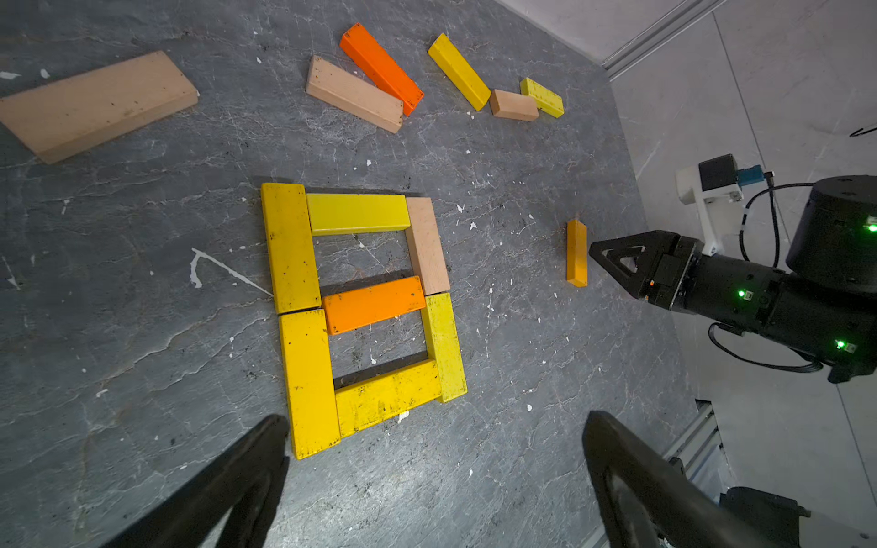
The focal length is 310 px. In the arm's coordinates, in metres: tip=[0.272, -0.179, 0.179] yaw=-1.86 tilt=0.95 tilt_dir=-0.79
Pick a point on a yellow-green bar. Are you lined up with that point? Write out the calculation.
Yellow-green bar: pixel (342, 213)
Where the gripper would land if lowered straight down: (317, 401)
Error right in the image ≈ 0.002 m
Error up in the image ≈ 0.133 m
Image right, in the arm's axes = (cos(yaw), sin(yaw)) = (cos(-1.86), sin(-1.86)) = (-0.285, -0.958)
Image up, in the arm's axes = (-sin(yaw), cos(yaw)) = (0.958, -0.285)
Move = error right × image right + error up × image up = 0.002 × (-0.285, -0.958) + 0.133 × (0.958, -0.285) = (0.127, -0.040) m
New position = tip + move = (0.272, -0.179) + (0.127, -0.040) = (0.399, -0.219) m
Distance to move = √(0.127² + (-0.040)²) = 0.133 m
Lined up (within 0.02 m)? 0.133 ≥ 0.02, so no
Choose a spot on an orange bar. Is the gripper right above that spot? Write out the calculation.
Orange bar: pixel (361, 46)
Where the gripper would land if lowered straight down: (317, 401)
Error right in the image ≈ 0.001 m
Error up in the image ≈ 0.298 m
Image right, in the arm's axes = (cos(yaw), sin(yaw)) = (cos(-1.86), sin(-1.86)) = (-0.285, -0.958)
Image up, in the arm's axes = (-sin(yaw), cos(yaw)) = (0.958, -0.285)
Move = error right × image right + error up × image up = 0.001 × (-0.285, -0.958) + 0.298 × (0.958, -0.285) = (0.285, -0.086) m
New position = tip + move = (0.272, -0.179) + (0.285, -0.086) = (0.557, -0.265) m
Distance to move = √(0.285² + (-0.086)²) = 0.298 m
Lined up (within 0.02 m)? 0.298 ≥ 0.02, so no
